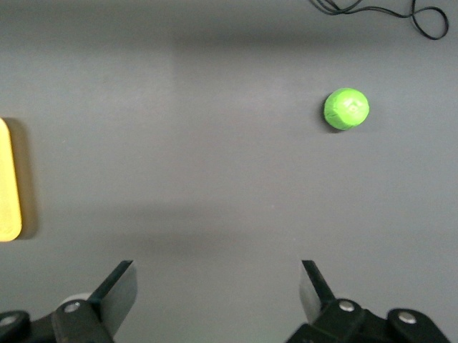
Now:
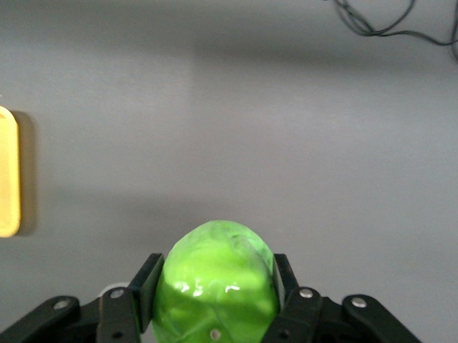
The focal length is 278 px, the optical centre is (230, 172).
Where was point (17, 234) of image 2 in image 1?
[18, 238]
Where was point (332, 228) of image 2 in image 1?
[320, 199]
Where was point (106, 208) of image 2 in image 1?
[104, 203]
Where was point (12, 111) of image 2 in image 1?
[3, 117]
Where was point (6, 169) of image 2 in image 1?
[1, 176]
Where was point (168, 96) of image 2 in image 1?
[153, 89]
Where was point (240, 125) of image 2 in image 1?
[224, 110]
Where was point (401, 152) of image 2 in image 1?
[376, 121]
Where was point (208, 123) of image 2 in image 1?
[194, 111]
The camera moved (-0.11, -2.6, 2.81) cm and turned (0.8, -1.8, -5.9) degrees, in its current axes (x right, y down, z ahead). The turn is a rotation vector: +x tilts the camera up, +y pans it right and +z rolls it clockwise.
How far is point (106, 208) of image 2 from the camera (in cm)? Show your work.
In image 1: (104, 203)
Lens distortion: small
Corrected for the turn = (104, 203) rotated by (-0.8, 1.8, 5.9) degrees = (112, 194)
Disparity in y = 194 - 208 = -14 px
Pixels from centre = 194 - 172 = 22 px
Depth = (focal length · move down - pixels from centre · move ahead) / disparity = (278 · (-2.6) - 22 · 2.81) / (-14) = (-722.8 - 61.82) / (-14) = -784.62 / (-14) = 56.0 cm
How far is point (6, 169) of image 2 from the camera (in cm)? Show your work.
In image 1: (1, 176)
Lens distortion: small
Corrected for the turn = (1, 176) rotated by (-0.8, 1.8, 5.9) degrees = (16, 157)
Disparity in y = 157 - 169 = -12 px
Pixels from centre = 157 - 172 = -15 px
Depth = (focal length · move down - pixels from centre · move ahead) / disparity = (278 · (-2.6) - (-15) · 2.81) / (-12) = (-722.8 - (-42.15)) / (-12) = -680.65 / (-12) = 56.7 cm
